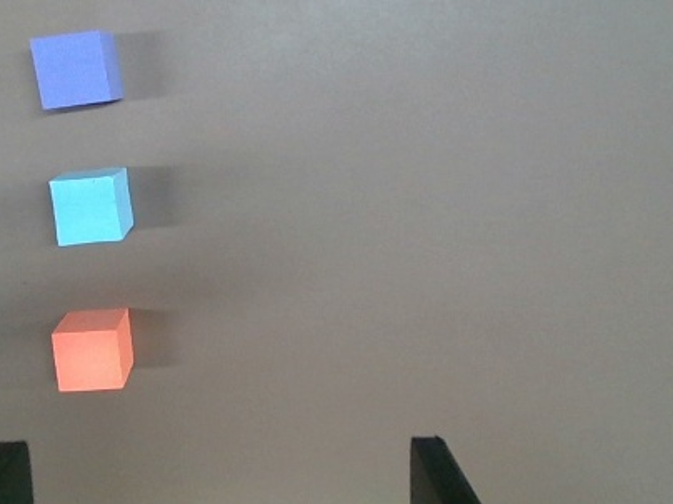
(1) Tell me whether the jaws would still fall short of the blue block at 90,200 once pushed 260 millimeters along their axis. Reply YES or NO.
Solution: YES
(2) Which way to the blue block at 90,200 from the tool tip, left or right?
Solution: Left
